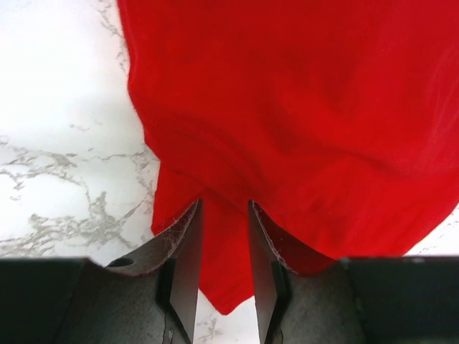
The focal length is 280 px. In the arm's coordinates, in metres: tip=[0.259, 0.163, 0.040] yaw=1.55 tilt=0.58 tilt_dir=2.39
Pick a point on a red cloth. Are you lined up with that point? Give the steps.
Red cloth: at (313, 109)
Spot straight below the gripper: (209, 192)
Offset right in the image ≈ 0.057 m
Offset up in the image ≈ 0.047 m
Image right, in the arm's axes = (cos(yaw), sin(yaw)) = (cos(1.55), sin(1.55)) = (0.021, 1.000)
Image up, in the arm's axes = (-sin(yaw), cos(yaw)) = (-1.000, 0.021)
Move = offset right × image right + offset up × image up = 0.057 × (0.021, 1.000) + 0.047 × (-1.000, 0.021) = (-0.046, 0.058) m
New position = tip + move = (0.259, 0.163) + (-0.046, 0.058) = (0.213, 0.221) m
Distance to move = √((-0.046)² + 0.058²) = 0.074 m
Lined up (within 0.02 m)? 0.074 ≥ 0.02, so no
